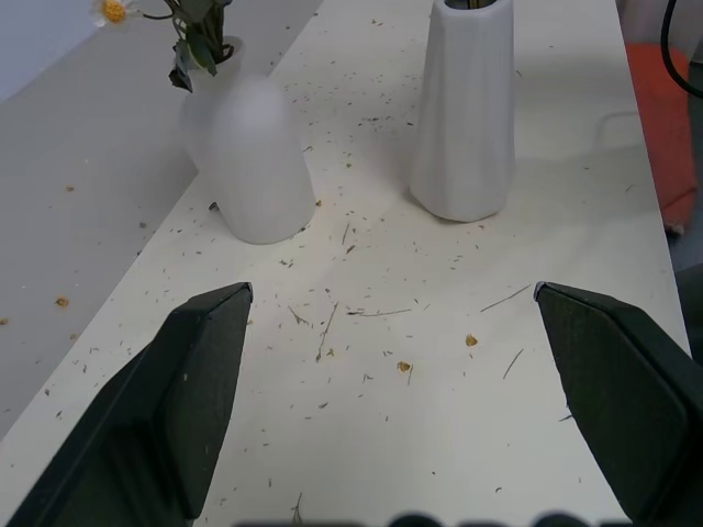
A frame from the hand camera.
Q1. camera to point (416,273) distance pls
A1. Around 29.2 cm.

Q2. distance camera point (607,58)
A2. I'd say 43.2 cm.

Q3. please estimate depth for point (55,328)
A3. Roughly 30.8 cm.

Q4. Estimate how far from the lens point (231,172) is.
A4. 27.7 cm, roughly.

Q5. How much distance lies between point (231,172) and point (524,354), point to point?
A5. roughly 21.0 cm

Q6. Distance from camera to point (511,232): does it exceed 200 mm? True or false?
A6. true

